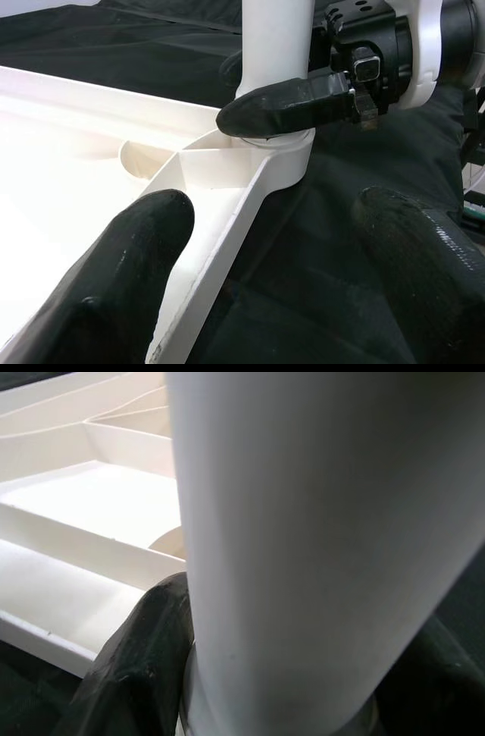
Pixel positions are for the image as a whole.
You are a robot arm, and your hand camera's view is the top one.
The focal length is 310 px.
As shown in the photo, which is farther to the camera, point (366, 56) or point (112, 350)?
point (366, 56)

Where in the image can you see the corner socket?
(284, 148)

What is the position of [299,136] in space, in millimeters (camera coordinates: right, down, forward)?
(32, -27, 181)

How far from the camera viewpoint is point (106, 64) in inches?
13.95

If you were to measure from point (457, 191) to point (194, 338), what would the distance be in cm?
20.3

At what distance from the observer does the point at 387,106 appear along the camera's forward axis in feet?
0.530

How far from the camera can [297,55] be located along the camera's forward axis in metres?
0.160

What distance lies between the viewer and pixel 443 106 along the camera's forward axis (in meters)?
0.303

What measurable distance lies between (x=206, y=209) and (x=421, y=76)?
0.441ft

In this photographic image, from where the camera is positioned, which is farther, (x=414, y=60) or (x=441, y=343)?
(x=414, y=60)

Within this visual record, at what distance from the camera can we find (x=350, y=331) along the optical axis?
5.91 inches

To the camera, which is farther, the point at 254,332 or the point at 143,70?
the point at 143,70

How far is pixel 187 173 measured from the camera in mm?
193

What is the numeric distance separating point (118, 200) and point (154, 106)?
6.5 cm

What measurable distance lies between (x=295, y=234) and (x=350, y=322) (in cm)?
6.0

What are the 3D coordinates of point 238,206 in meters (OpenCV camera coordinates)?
(-0.003, 0.012, 0.155)

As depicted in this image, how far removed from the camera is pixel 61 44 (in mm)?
400

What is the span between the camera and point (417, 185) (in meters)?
0.222
